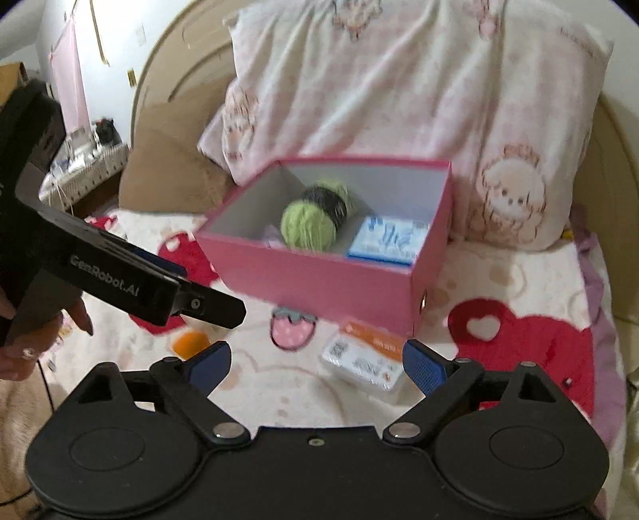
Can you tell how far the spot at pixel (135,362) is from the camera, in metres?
0.365 metres.
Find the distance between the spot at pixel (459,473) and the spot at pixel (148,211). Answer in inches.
36.2 inches.
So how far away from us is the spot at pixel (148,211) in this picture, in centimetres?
76.0 centimetres.
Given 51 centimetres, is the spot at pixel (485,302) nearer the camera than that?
Yep.
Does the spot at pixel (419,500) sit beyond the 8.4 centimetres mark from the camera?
Nope.
